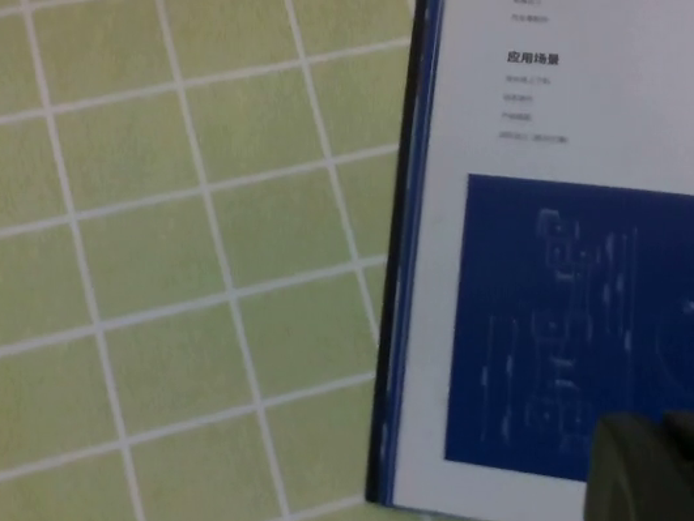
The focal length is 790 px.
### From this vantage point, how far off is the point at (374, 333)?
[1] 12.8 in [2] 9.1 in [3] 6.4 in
1

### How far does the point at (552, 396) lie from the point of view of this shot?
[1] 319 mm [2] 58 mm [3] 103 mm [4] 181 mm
1

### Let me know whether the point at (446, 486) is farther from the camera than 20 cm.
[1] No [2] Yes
2

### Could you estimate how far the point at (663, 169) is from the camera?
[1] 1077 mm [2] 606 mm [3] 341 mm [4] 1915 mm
3

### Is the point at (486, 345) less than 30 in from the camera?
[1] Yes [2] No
1

